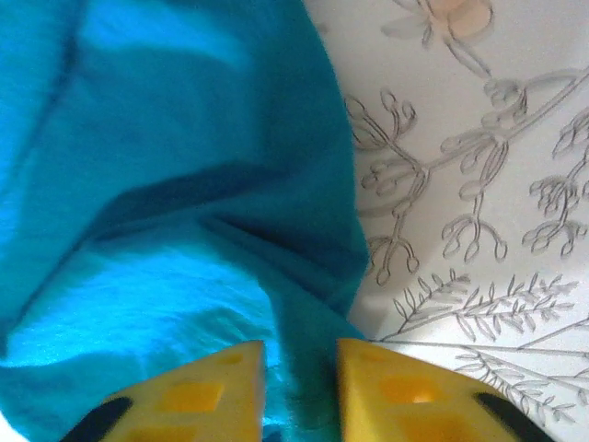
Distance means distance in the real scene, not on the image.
1. how far the spot at (17, 106) from the spot at (88, 210)
No need to be exact.
3 centimeters
2. What's the depth of the spot at (538, 295) in this frame? No need to be exact.
10 centimeters
3. Compared with the spot at (17, 106), is the spot at (214, 359) farther from the camera?
No
4. For this image, determine the depth of the spot at (88, 210). No need to be exact.
11 centimeters
5. Please report the distance between the lens and the spot at (396, 203). No need to be exact.
10 centimeters
6. Need depth of the spot at (46, 82) from the camera. No need to be exact.
10 centimeters
7. what's the real distance the spot at (538, 295) to the spot at (396, 203)
No need to be exact.
5 centimeters
8. Range to the spot at (51, 261)? No need to be exact.
12 centimeters
